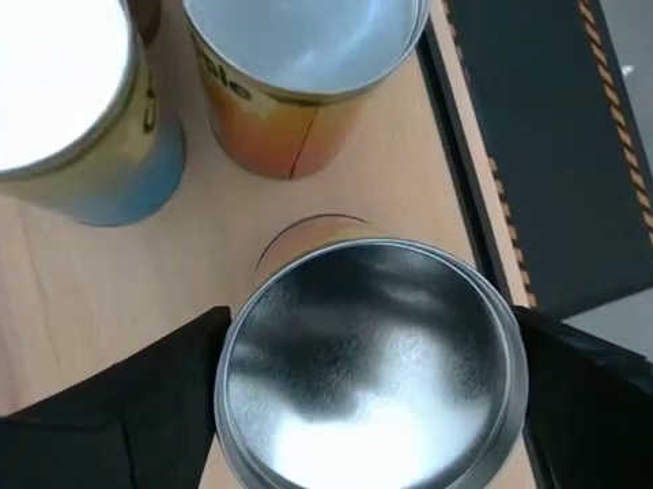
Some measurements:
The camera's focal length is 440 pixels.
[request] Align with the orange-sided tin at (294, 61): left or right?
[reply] left
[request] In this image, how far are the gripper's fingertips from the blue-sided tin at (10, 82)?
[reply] about 10.4 centimeters
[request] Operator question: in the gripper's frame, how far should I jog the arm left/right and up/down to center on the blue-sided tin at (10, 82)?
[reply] 8.7 centimeters left / 5.6 centimeters up
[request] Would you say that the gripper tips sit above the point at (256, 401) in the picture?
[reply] yes
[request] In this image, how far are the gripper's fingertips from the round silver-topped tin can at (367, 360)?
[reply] about 1.8 centimeters
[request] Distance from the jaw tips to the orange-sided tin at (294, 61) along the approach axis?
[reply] about 2.4 centimeters
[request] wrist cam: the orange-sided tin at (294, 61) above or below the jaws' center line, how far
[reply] 6.0 centimeters up
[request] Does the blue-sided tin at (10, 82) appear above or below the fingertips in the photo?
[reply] above
